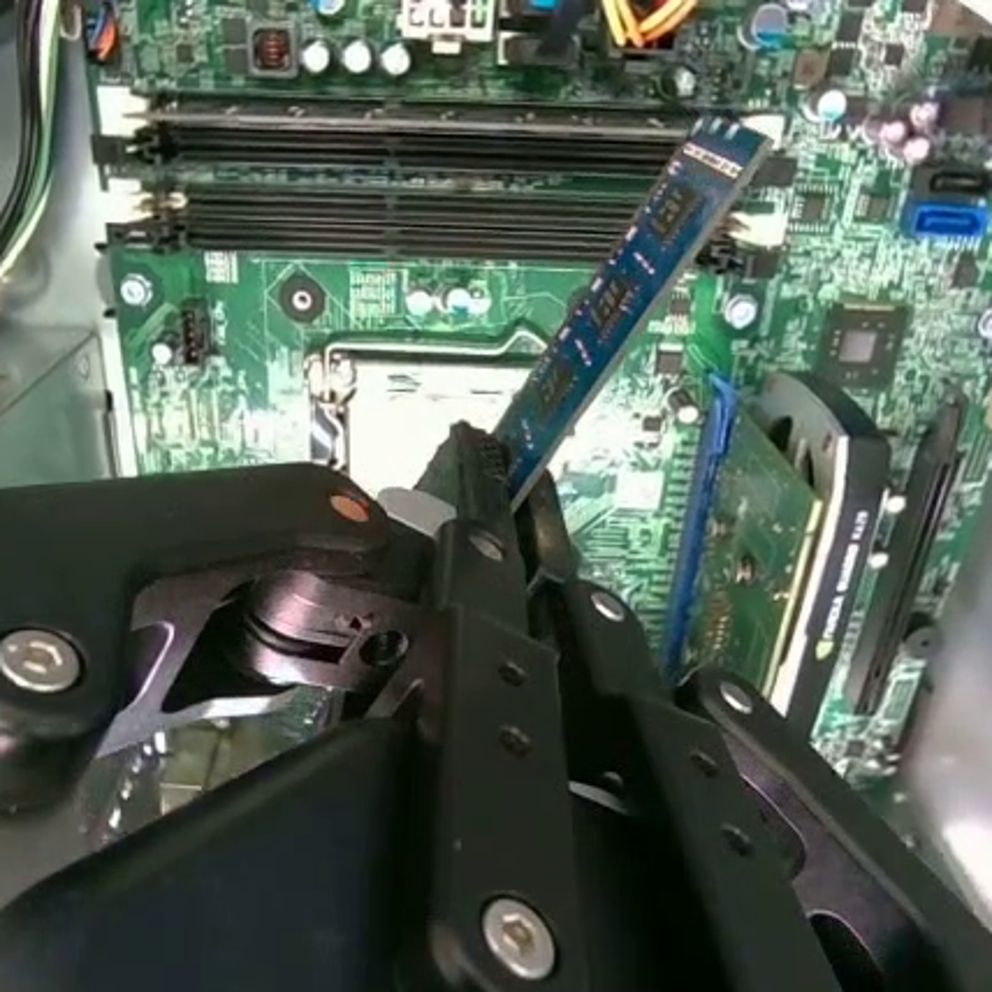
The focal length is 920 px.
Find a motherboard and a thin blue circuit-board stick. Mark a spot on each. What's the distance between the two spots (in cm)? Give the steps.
Motherboard: pixel (369, 198), depth ≈ 22.4 cm
Thin blue circuit-board stick: pixel (715, 163), depth ≈ 13.6 cm
Gap in the image plane ≈ 6.3 cm
Depth gap = 22.4 - 13.6 = 8.8 cm
Total distance = √(gap in the image plane² + depth gap²) = √(6.3² + 8.8²) = 10.8 cm
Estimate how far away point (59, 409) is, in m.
0.231
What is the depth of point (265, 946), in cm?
6.3
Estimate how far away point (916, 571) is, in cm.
26.4
